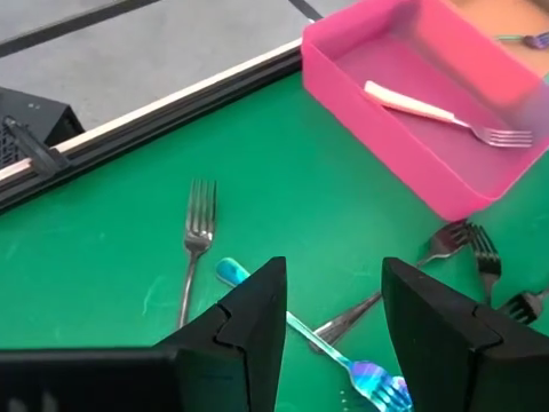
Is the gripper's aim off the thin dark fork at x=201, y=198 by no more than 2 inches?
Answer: no
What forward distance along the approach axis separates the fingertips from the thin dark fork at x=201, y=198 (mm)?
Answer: 229 millimeters
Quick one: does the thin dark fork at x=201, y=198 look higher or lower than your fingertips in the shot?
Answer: higher
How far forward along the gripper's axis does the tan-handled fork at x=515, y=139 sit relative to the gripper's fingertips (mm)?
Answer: 341 millimeters
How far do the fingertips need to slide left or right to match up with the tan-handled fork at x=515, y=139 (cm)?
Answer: 24 centimeters right
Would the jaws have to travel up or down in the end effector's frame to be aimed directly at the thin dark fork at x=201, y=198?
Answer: down
